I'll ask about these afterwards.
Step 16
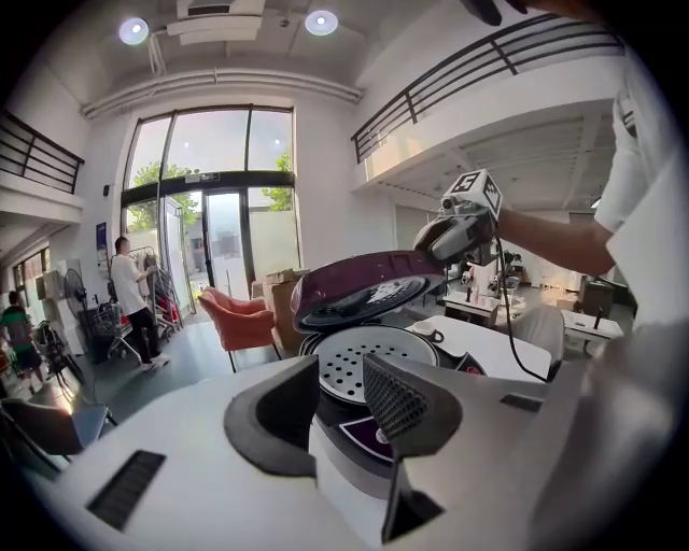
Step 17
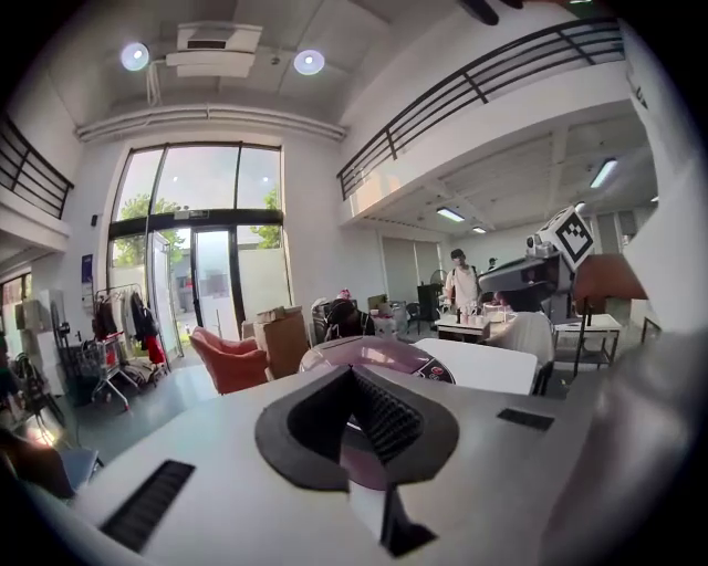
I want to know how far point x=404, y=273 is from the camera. 465 centimeters
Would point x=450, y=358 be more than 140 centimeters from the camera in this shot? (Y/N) N
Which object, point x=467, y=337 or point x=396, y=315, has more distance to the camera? Point x=396, y=315
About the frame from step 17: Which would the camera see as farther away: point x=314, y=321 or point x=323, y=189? Point x=323, y=189
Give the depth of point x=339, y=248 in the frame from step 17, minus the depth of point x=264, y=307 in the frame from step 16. 151 centimeters
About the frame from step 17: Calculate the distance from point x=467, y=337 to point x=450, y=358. 156 centimeters
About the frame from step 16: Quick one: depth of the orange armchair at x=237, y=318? 130 centimeters
